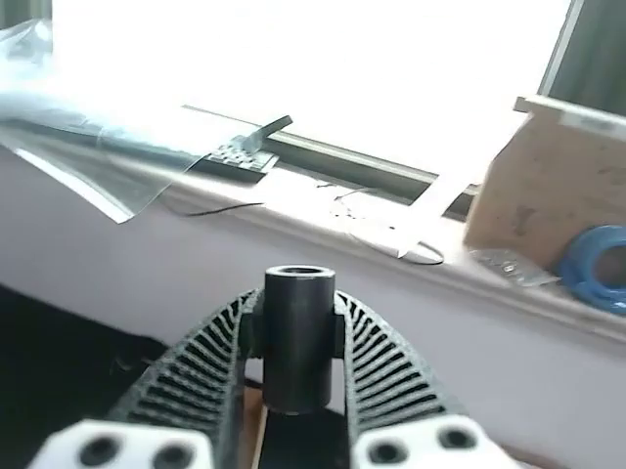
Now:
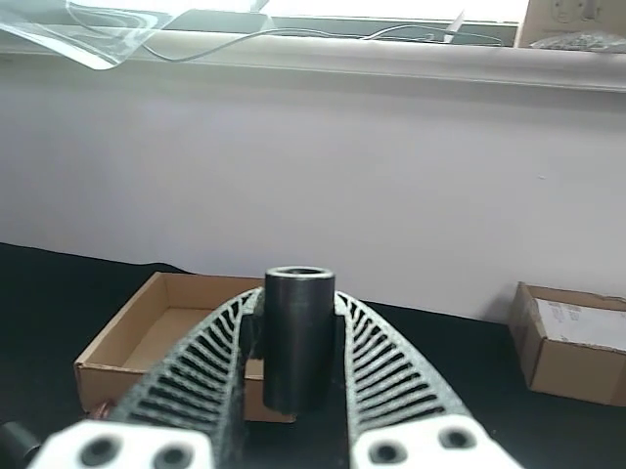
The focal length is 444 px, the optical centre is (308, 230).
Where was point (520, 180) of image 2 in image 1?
[447, 349]
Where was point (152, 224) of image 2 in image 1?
[148, 307]
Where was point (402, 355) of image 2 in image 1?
on the gripper
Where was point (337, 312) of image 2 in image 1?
on the gripper
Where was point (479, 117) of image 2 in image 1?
[423, 297]
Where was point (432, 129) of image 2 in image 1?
[387, 296]
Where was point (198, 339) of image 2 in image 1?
on the gripper
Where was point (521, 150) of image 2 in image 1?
[450, 329]
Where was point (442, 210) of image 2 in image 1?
hidden
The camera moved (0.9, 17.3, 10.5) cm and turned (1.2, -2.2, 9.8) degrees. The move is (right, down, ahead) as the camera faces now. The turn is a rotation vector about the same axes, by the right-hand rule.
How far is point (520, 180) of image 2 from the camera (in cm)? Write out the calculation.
Same point in image 1: (447, 349)
Lens distortion: small
Without the rotation = (447, 349) rotated by (-1.2, 2.2, -9.8) degrees = (486, 333)
Parallax in y = 333 - 180 = 153 px
Pixels from centre = 333 - 230 = 103 px
Depth = (focal length * move down - pixels from centre * move ahead) / parallax = (444 * 17.3 - 103 * 10.5) / 153 = (7681.2 - 1081.5) / 153 = 6599.7 / 153 = 43.1 cm
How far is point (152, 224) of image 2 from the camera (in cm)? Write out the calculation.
Same point in image 1: (148, 307)
Lens distortion: small
Without the rotation = (148, 307) rotated by (-1.2, 2.2, -9.8) degrees = (182, 340)
Parallax in y = 340 - 224 = 116 px
Pixels from centre = 340 - 230 = 110 px
Depth = (focal length * move down - pixels from centre * move ahead) / parallax = (444 * 17.3 - 110 * 10.5) / 116 = (7681.2 - 1155) / 116 = 6526.2 / 116 = 56.3 cm
